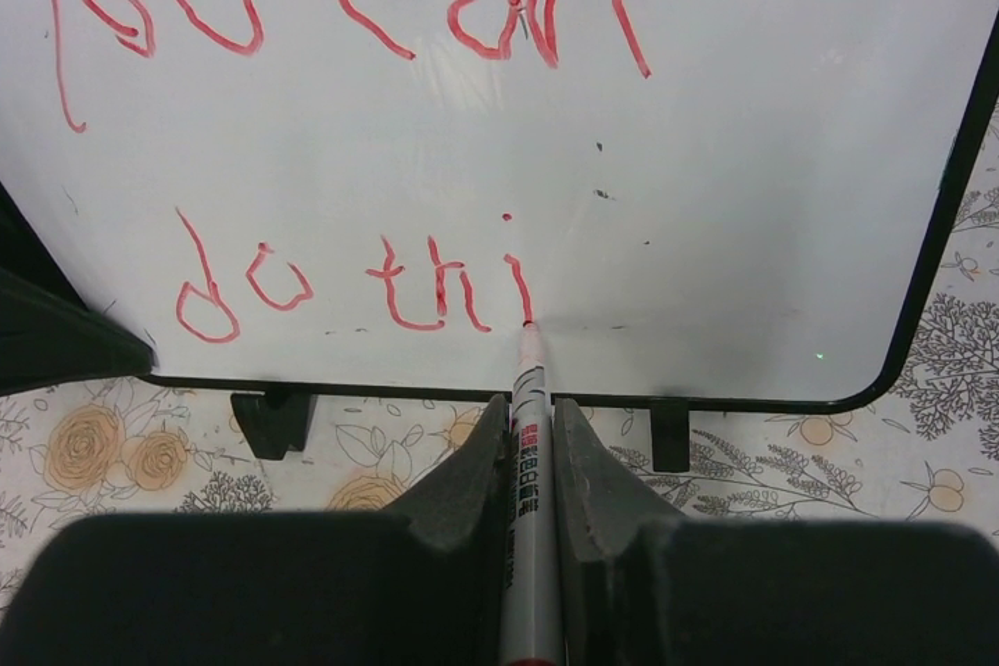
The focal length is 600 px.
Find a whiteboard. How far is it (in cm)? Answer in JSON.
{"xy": [645, 165], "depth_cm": 16.5}
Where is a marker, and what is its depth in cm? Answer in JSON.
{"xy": [532, 620], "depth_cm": 7.9}
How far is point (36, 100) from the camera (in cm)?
17.9
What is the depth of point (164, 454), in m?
0.265
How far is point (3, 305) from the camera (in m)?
0.197
